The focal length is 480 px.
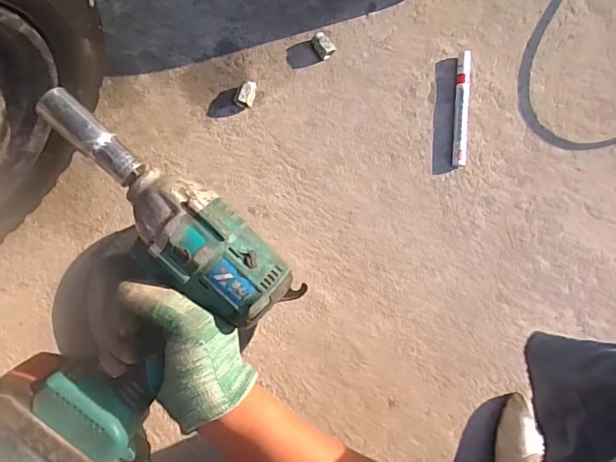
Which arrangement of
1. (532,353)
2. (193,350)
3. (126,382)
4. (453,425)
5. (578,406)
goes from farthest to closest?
(453,425), (532,353), (578,406), (126,382), (193,350)

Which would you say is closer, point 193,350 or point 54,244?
point 193,350

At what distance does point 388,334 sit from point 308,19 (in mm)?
391

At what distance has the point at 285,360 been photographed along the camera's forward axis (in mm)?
545

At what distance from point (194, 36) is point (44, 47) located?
24.0 centimetres

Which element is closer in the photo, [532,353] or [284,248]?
[532,353]

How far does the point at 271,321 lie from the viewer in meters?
0.545

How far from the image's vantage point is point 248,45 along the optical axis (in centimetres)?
56.2

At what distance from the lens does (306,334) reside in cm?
55.2

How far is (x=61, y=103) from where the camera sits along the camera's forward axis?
326 millimetres

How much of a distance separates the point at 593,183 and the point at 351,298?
35.3 centimetres

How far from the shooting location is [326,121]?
57.2 centimetres

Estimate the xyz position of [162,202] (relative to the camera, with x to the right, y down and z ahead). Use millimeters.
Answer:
(-95, -19, 313)

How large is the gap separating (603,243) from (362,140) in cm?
34.4

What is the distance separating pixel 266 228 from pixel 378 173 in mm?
151

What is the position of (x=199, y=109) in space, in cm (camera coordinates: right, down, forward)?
(-12.5, -14.0, 55.2)

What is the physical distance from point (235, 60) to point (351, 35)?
0.145m

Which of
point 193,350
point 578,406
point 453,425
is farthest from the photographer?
point 453,425

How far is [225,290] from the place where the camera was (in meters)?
0.317

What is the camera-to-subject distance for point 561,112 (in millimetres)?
622

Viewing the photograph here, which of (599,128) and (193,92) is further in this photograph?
(599,128)

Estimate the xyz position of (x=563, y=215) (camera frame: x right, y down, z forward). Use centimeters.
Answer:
(32.7, -2.0, 61.1)

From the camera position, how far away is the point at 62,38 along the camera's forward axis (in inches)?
13.64
